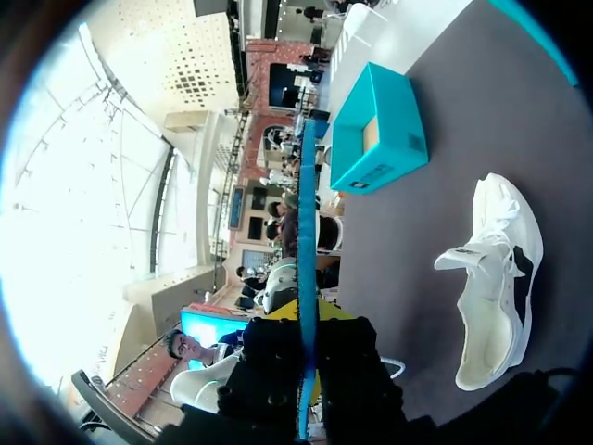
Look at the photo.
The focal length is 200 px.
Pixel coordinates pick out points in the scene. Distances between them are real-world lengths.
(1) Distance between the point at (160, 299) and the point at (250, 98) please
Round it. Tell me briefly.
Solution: It's about 8.3 m.
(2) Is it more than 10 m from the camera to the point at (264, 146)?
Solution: no
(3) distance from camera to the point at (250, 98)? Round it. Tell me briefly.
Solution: I'd estimate 6.0 m.
